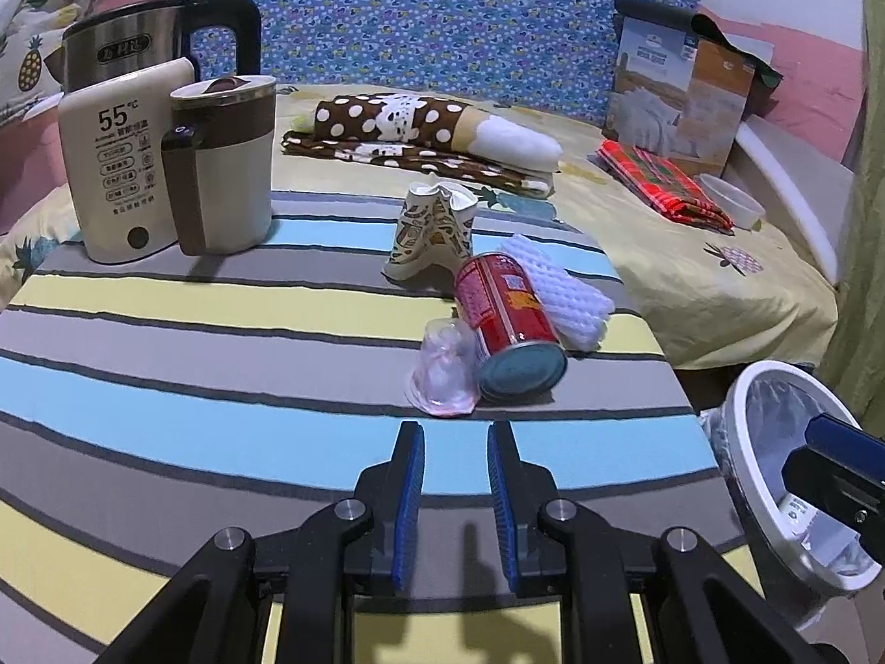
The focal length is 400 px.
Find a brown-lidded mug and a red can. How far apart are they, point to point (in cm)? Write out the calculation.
Brown-lidded mug: at (216, 150), depth ≈ 21.8 cm
Red can: at (523, 359), depth ≈ 20.5 cm
Difference across the image ≈ 24.3 cm
Depth difference = 21.8 - 20.5 = 1.3 cm
Straight-line distance = √(difference across the image² + depth difference²) = √(24.3² + 1.3²) = 24.3 cm
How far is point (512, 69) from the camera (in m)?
1.154
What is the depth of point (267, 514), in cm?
15.1
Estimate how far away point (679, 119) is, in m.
0.921
